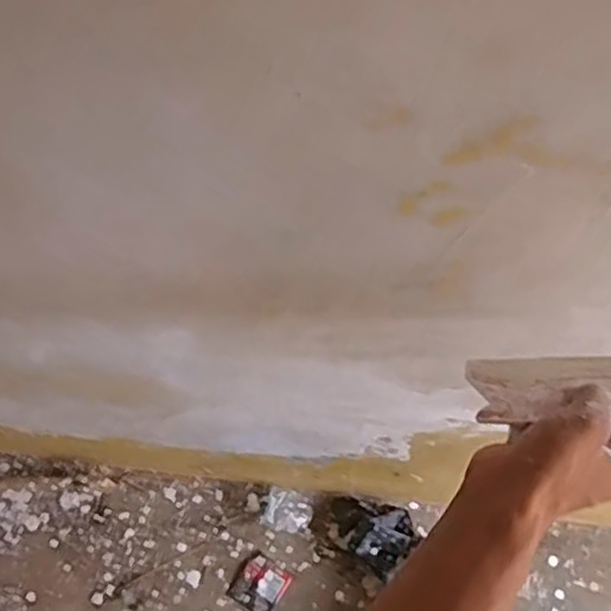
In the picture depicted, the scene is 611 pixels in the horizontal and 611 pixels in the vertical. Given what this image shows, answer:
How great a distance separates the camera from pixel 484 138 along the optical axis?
40.3cm

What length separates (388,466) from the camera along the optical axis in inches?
45.68

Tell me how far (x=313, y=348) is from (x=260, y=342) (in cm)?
5.6

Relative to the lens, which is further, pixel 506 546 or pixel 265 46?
pixel 506 546

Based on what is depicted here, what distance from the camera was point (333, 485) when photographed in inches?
50.26

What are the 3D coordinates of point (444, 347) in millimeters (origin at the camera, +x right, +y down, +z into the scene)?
(135, 41, 708)

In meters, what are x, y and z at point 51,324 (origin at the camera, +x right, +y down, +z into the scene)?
(-0.265, 0.020, 0.717)

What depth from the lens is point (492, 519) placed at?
0.440 meters

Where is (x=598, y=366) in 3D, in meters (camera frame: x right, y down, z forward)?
(0.219, 0.045, 0.550)

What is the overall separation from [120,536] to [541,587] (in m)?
0.781

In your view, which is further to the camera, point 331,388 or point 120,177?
point 331,388

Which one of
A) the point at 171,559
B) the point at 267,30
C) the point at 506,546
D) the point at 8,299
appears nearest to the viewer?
the point at 267,30

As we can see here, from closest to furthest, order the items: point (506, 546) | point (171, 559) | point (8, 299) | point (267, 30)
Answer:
point (267, 30) → point (506, 546) → point (8, 299) → point (171, 559)

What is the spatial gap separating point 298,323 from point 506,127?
316mm

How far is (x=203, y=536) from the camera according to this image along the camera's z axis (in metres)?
1.316

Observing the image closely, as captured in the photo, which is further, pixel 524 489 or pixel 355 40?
pixel 524 489

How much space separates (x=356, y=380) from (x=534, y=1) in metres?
0.513

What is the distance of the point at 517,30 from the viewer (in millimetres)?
326

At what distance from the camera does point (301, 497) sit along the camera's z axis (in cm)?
132.6

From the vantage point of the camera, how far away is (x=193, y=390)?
2.926 ft

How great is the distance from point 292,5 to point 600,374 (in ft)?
1.214

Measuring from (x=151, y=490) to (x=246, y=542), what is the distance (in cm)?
20.3

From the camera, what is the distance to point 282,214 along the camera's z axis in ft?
1.619
